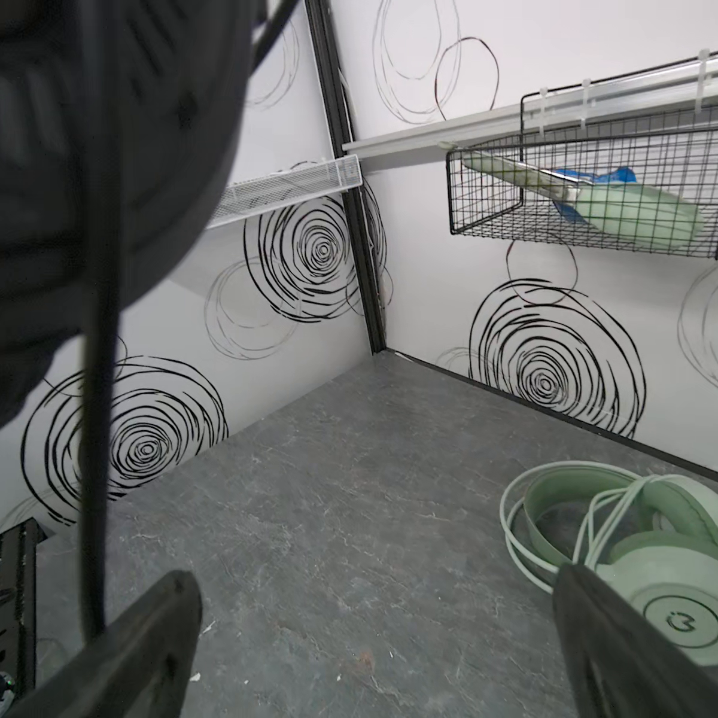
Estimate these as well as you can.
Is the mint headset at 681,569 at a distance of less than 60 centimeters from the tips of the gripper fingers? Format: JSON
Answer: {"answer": true}
